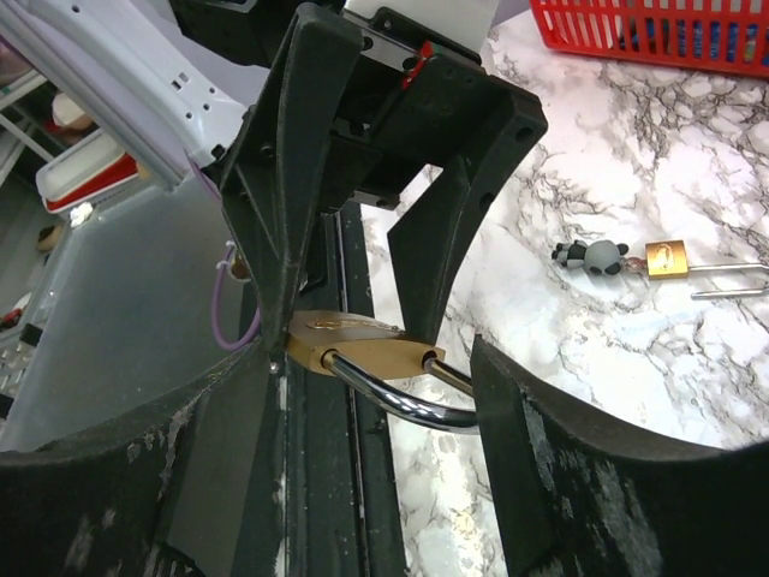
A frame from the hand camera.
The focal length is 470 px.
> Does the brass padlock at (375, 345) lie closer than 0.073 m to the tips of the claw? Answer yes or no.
Yes
